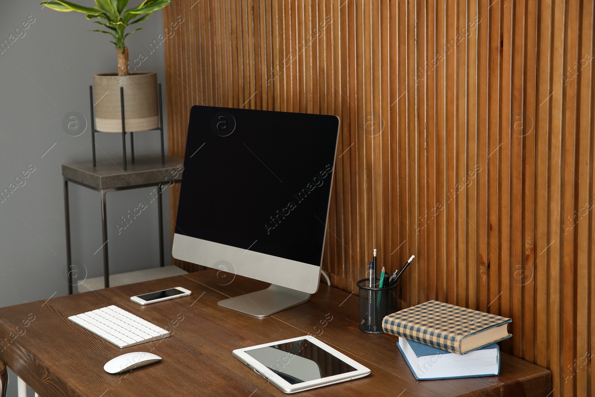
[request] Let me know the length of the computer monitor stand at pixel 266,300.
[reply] About 0.22 metres
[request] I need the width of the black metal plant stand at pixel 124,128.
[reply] About 0.25 metres
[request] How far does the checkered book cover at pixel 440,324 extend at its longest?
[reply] About 0.26 metres
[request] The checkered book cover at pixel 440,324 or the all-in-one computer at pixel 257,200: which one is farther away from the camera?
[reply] The all-in-one computer
